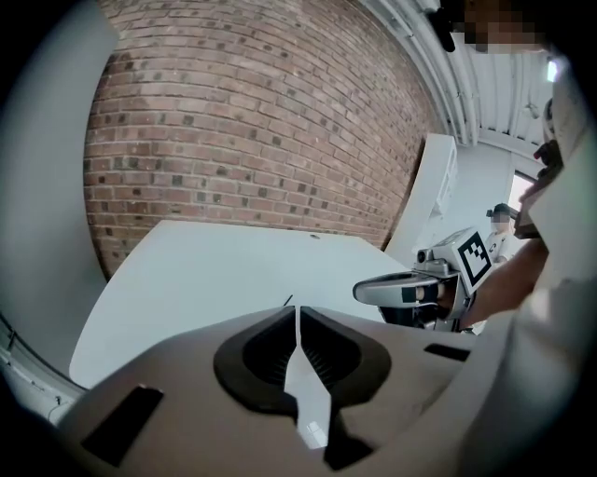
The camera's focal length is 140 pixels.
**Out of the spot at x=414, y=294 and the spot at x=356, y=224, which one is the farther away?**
In this photo, of the spot at x=414, y=294 and the spot at x=356, y=224, the more distant one is the spot at x=356, y=224.

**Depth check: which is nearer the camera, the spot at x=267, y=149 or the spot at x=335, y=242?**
Of the spot at x=335, y=242 and the spot at x=267, y=149, the one nearer the lens is the spot at x=267, y=149.

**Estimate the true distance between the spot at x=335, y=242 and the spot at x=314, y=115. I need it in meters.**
The real-world distance between the spot at x=335, y=242 and the spot at x=314, y=115 is approximately 0.668 metres.

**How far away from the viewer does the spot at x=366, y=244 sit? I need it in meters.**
The spot at x=366, y=244 is at a depth of 0.940 metres.

